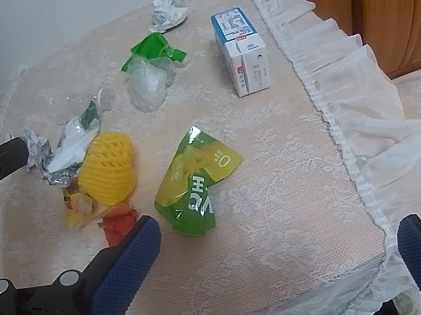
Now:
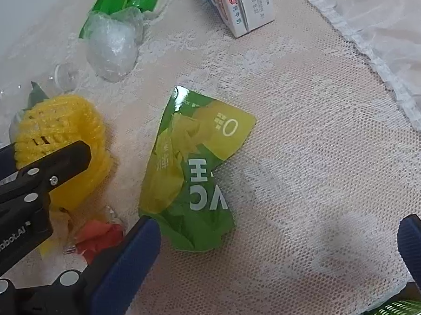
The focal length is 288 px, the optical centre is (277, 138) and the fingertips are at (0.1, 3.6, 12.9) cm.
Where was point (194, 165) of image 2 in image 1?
[196, 180]
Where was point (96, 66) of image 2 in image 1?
[133, 97]
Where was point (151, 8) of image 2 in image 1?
[180, 59]
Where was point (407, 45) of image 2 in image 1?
[362, 118]
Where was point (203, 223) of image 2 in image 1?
[195, 218]
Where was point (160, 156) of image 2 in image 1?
[174, 171]
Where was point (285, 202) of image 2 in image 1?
[251, 216]
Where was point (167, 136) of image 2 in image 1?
[181, 159]
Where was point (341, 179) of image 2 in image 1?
[291, 206]
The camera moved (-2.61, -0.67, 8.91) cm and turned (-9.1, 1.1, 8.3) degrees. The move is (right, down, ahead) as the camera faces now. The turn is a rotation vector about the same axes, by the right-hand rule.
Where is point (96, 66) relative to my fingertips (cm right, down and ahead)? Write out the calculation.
Match in image 1: (133, 97)
Lens distortion: too large to triangulate
Depth by eye ≈ 23.4 cm
Right of the camera ≈ -17.7 cm
Down from the camera ≈ -7.0 cm
Offset = (right, down, depth) - fingertips = (-17.7, -7.0, 23.4) - (0.1, 3.6, 12.9) = (-17.8, -10.6, 10.5) cm
Is that point where the fingertips would close? no
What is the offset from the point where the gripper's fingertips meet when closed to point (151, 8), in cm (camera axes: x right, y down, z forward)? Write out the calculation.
Match in image 1: (180, 59)
Lens distortion: too large to triangulate
Depth by eye ≈ 25.5 cm
Right of the camera ≈ -13.1 cm
Down from the camera ≈ -13.5 cm
Offset = (right, down, depth) - fingertips = (-13.1, -13.5, 25.5) - (0.1, 3.6, 12.9) = (-13.2, -17.1, 12.6) cm
Is that point where the fingertips would close? no
